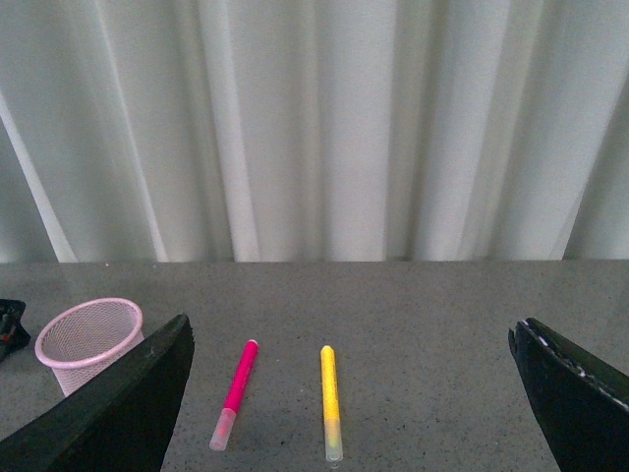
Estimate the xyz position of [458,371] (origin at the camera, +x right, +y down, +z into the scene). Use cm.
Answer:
(16.2, 14.7, 44.0)

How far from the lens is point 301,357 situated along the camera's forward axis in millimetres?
463

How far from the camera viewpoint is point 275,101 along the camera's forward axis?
534 millimetres

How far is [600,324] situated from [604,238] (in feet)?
0.695

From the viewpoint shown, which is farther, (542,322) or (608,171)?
(608,171)

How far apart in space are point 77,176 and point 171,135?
0.177 meters

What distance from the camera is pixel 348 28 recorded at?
0.486m

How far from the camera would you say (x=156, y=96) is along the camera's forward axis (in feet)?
1.713

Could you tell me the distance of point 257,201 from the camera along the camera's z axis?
59.3 cm

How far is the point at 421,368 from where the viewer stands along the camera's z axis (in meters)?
0.445

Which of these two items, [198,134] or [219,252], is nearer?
[198,134]

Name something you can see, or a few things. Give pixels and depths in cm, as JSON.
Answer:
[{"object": "pink pen", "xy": [237, 392], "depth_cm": 40.6}, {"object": "cup", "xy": [86, 339], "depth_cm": 37.9}]

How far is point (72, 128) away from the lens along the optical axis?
56.9 cm

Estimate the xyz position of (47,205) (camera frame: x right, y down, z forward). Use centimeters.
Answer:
(-41.4, -5.6, 60.1)

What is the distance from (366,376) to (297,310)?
0.142m

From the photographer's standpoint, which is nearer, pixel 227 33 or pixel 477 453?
pixel 477 453

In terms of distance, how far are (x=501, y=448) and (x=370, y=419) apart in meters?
0.122

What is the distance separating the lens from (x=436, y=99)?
21.92 inches
